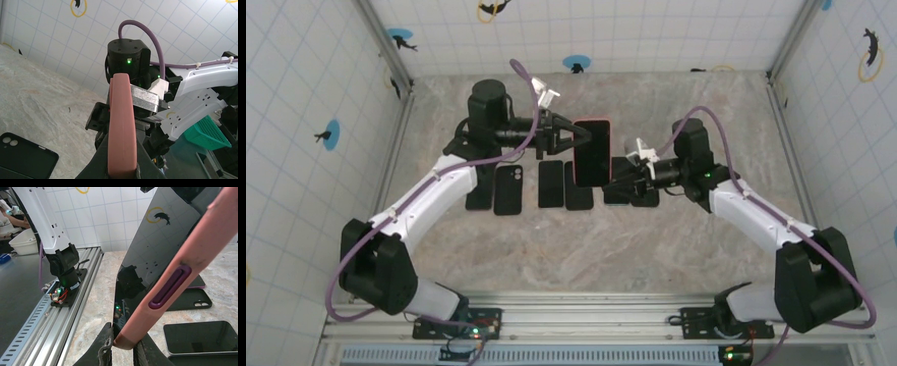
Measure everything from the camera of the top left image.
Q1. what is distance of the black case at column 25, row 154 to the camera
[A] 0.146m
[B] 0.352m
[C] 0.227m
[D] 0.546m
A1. [B] 0.352m

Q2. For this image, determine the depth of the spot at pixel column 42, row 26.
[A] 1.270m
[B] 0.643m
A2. [B] 0.643m

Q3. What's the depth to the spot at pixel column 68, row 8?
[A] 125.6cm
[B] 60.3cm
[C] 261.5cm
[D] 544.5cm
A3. [B] 60.3cm

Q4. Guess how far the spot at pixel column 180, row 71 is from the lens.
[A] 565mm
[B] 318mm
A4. [B] 318mm

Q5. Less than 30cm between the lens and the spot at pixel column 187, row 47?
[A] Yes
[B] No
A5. [B] No

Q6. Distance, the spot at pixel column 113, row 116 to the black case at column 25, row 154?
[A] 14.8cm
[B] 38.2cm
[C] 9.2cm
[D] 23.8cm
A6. [B] 38.2cm

